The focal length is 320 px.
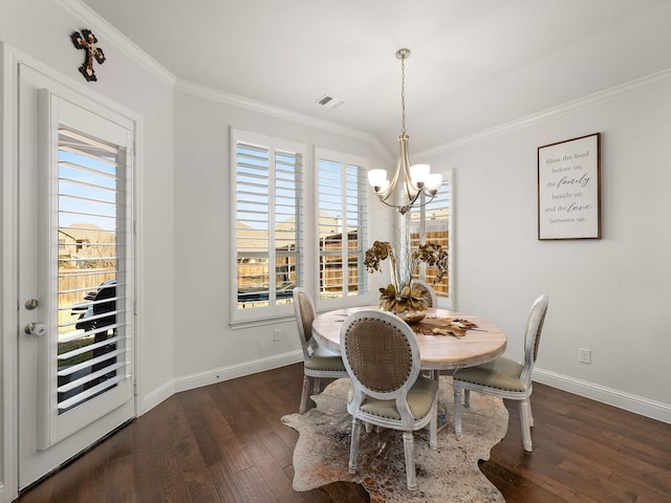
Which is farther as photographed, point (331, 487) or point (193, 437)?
point (193, 437)

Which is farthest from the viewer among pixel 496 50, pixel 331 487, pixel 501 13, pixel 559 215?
pixel 559 215

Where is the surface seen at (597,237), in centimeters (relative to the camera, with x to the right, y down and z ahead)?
(231, -12, 286)

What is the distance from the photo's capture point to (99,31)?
2254mm

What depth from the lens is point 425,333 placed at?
7.36ft

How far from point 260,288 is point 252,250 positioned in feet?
1.38

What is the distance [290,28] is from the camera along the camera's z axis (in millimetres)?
2357

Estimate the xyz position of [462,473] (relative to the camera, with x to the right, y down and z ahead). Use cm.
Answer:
(75, 130, 190)

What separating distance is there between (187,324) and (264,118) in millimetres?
2313

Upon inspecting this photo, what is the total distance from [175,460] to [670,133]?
4.25 m

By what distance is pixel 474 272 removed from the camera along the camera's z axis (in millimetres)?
3877

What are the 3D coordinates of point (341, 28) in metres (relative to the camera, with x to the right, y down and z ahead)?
(0.04, -1.62, 2.35)

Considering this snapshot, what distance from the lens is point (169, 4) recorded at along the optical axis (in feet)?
6.96

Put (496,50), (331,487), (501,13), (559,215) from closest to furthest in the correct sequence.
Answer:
1. (331,487)
2. (501,13)
3. (496,50)
4. (559,215)

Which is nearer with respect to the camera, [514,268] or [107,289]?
[107,289]

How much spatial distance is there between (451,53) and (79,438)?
389 centimetres

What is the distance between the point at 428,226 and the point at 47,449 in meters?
4.09

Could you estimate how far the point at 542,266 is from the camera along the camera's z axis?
3254mm

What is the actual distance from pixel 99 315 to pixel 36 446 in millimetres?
768

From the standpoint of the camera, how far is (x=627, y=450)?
2125 mm

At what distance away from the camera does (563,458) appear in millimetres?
2043

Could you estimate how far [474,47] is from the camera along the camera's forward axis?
100 inches

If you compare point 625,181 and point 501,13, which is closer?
point 501,13
